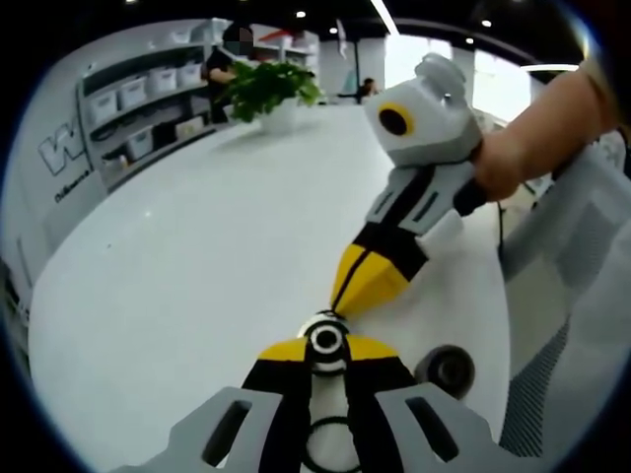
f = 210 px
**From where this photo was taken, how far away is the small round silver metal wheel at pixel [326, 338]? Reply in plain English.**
That's 11.7 centimetres.

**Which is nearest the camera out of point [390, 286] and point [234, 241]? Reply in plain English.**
Pretty sure it's point [390, 286].

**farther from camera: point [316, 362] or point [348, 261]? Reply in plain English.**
I'd go with point [348, 261].

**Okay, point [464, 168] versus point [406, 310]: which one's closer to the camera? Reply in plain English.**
Point [464, 168] is closest.

